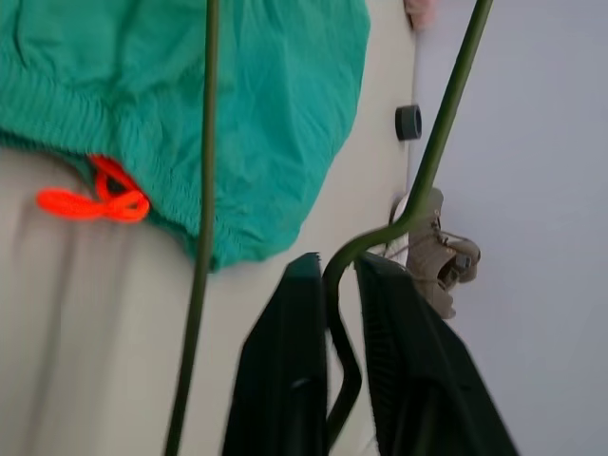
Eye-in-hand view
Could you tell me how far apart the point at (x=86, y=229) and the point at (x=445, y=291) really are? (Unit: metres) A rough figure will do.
About 0.48 m.

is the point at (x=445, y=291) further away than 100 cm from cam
No.

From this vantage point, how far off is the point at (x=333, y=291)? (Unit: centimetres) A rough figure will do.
About 9 cm.

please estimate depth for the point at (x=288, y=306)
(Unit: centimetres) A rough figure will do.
About 7 cm.

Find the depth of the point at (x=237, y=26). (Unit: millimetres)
About 241 mm.

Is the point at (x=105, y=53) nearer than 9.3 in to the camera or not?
Yes.

